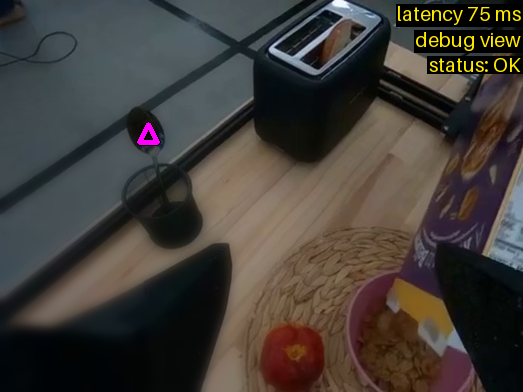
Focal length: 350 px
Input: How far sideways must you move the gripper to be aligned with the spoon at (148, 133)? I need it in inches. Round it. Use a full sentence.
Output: Measured sideways from the fingers, the position of the spoon at (148, 133) is 8 inches to the left.
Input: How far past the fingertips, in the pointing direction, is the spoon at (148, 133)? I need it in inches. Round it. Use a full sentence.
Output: The approach depth from the fingertips to the spoon at (148, 133) is about 14 inches.
